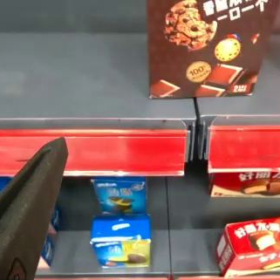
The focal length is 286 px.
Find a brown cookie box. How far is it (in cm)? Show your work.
Position in the image: (208, 44)
Opposite edges: (147, 49), (264, 49)
Size in pixels = 264 - 147 = 117 px
Physical size: about 8.4 cm
Depth = focal length * physical size / size in pixels = 286 * 8.4 / 117 = 20.5 cm
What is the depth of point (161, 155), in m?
0.228
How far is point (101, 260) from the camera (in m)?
0.483
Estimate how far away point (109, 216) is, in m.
0.462
